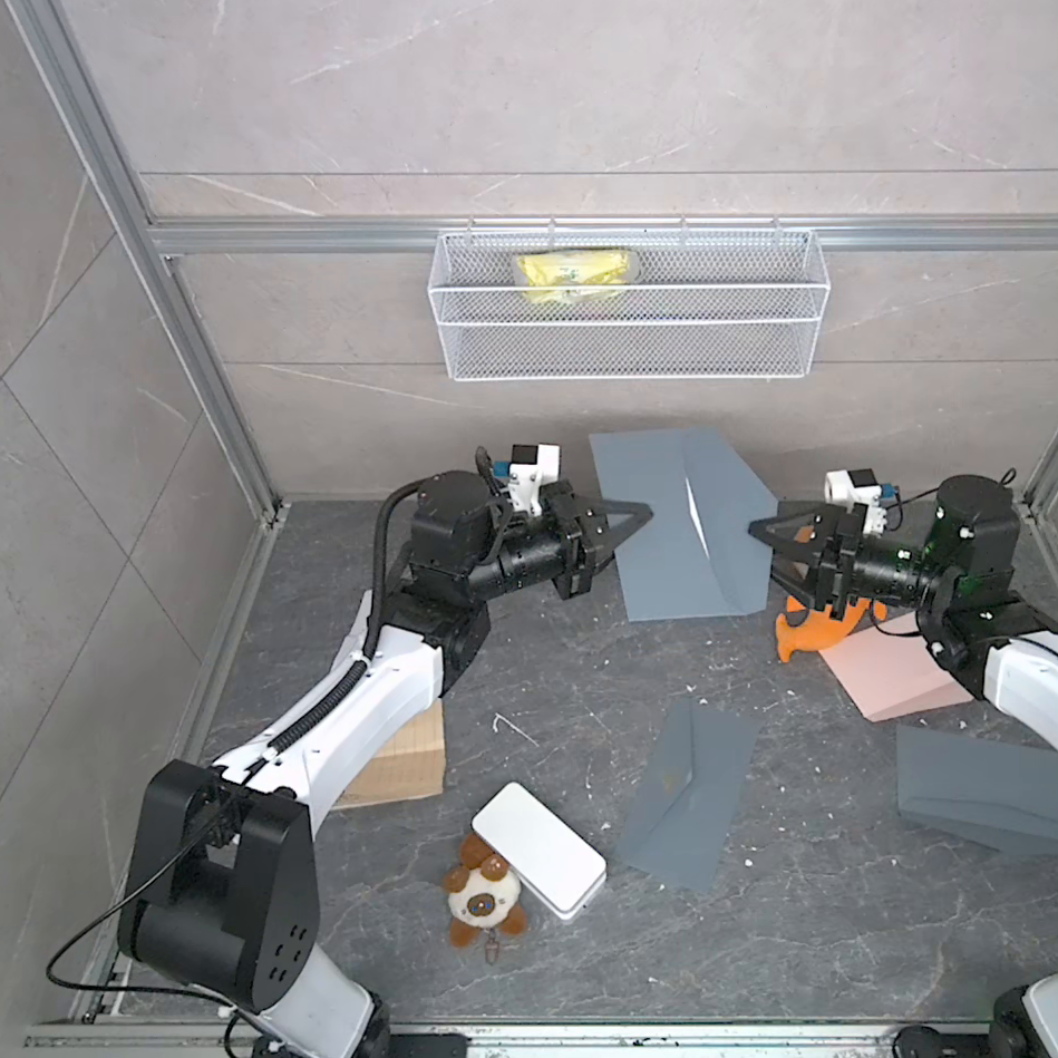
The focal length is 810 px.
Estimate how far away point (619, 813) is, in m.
0.919
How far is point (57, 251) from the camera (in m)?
0.828
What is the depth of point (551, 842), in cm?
84.9
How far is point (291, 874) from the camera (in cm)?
45.2
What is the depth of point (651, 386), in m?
1.108
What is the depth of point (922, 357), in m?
1.081
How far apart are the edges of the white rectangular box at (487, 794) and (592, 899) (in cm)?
15.5
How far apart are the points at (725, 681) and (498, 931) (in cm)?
39.7
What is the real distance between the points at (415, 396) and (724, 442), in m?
0.524
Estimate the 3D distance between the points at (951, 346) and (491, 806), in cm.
81.8
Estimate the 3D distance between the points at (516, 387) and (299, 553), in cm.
40.1
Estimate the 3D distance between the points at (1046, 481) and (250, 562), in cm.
120.6
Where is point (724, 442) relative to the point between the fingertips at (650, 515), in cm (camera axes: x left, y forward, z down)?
-7.6, 4.8, -7.6
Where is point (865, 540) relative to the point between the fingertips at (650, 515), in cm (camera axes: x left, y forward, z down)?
-19.2, -3.1, 2.4
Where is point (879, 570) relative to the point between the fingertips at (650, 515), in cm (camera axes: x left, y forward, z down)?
-19.9, -4.7, 5.1
